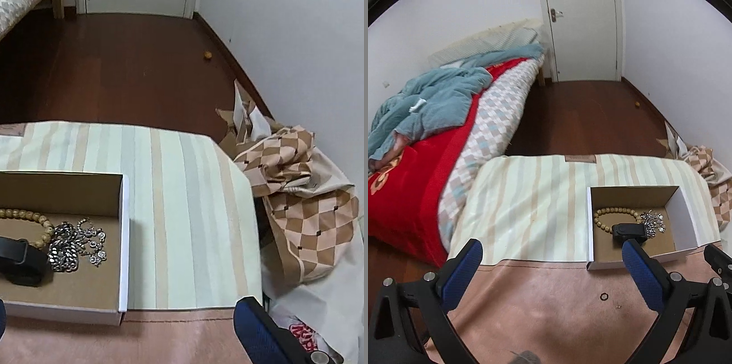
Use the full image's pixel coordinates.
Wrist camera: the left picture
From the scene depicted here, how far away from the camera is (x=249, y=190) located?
13.23 inches

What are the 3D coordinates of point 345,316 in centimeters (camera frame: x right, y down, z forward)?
(41.5, 29.2, 51.8)

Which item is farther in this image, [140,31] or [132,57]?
[140,31]

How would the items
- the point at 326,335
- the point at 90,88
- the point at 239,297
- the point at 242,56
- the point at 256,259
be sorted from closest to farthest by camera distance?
the point at 239,297 < the point at 256,259 < the point at 326,335 < the point at 90,88 < the point at 242,56

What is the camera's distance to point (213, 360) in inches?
8.48

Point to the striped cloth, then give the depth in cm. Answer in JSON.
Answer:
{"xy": [175, 202], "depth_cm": 31.0}

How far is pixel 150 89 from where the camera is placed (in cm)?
123.3

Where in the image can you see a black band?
(8, 258)

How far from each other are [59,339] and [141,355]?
0.07 metres

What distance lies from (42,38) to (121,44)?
535 millimetres

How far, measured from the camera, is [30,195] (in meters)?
0.24

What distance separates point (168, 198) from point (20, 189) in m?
0.16

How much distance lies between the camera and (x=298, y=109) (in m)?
0.97

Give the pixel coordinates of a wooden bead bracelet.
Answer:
[8,215]

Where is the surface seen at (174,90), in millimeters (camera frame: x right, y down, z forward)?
(-21, -437, 1263)

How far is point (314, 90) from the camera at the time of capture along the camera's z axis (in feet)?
2.83

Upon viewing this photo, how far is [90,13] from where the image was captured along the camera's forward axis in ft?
6.04

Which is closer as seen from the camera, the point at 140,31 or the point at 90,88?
the point at 90,88

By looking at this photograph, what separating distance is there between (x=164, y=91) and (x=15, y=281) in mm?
1153

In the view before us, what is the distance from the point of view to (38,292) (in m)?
0.21
